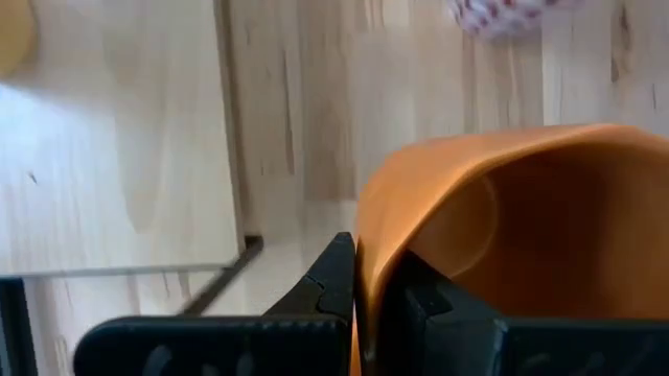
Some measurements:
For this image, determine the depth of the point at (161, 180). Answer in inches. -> 8.2 inches
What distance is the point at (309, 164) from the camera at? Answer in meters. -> 0.247 meters
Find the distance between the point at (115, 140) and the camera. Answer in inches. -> 8.2 inches
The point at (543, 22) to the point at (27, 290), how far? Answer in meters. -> 0.438 meters
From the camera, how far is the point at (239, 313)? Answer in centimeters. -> 26.1 centimeters
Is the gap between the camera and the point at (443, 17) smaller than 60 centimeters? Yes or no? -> Yes
